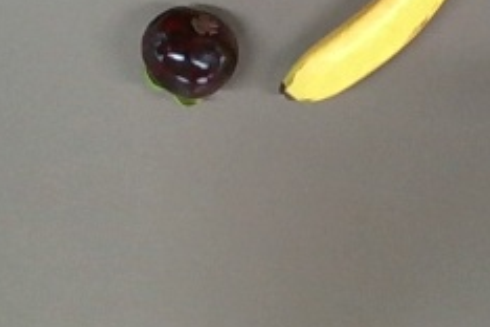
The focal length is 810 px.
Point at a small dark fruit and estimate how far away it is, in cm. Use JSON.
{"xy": [191, 51], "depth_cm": 50.3}
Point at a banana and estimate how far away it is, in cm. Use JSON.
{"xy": [388, 24], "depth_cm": 51.4}
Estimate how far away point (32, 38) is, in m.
0.552
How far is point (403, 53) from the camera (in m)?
0.561
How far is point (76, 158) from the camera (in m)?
0.578
